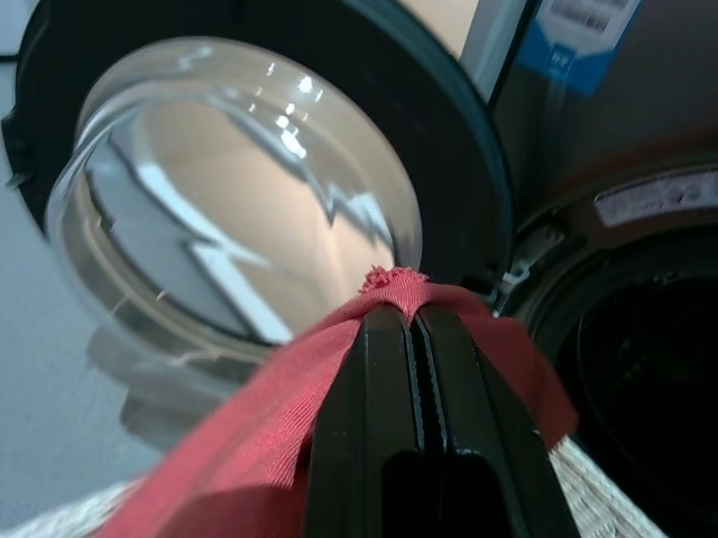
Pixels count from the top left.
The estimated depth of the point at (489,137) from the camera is 283 mm.
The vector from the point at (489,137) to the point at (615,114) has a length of 76 mm.
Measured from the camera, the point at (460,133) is 274 mm away.
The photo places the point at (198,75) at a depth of 277 mm.
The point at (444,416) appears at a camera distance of 72 mm.
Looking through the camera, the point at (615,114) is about 268 mm away.
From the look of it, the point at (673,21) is 230 mm from the camera.
